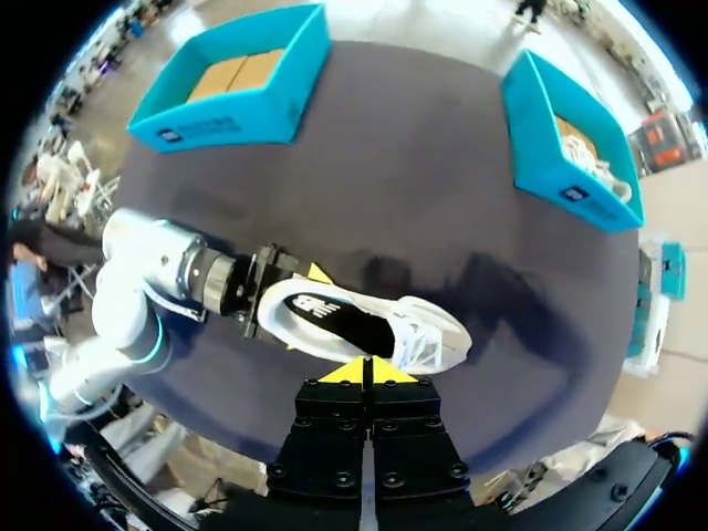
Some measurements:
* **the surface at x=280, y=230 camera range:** 34.2 cm
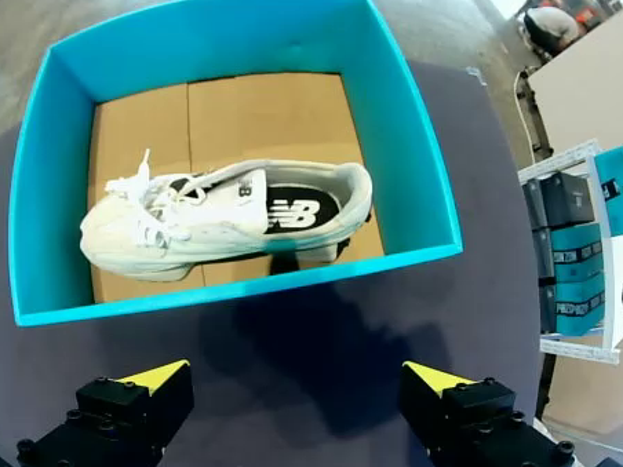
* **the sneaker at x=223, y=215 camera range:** 21.2 cm
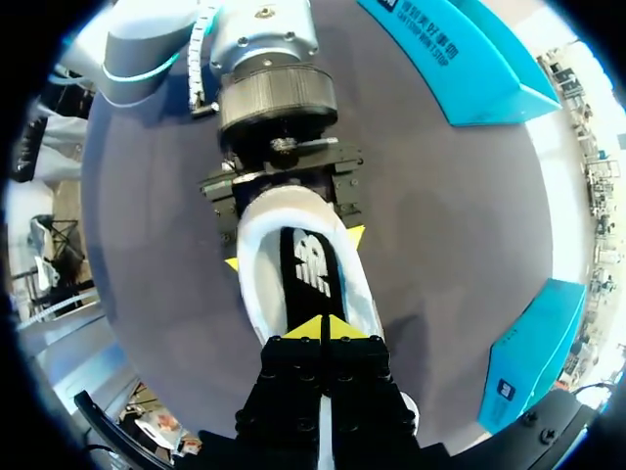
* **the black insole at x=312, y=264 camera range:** 17.3 cm
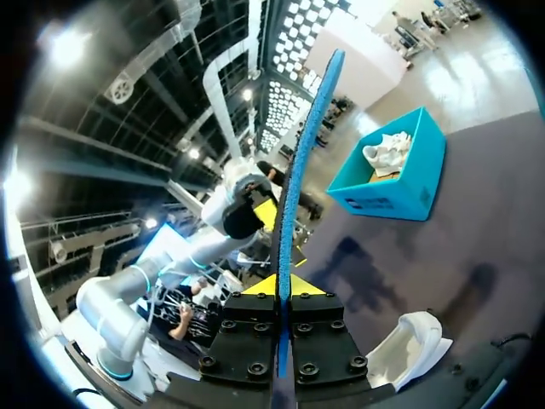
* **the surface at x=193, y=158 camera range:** 625.1 cm
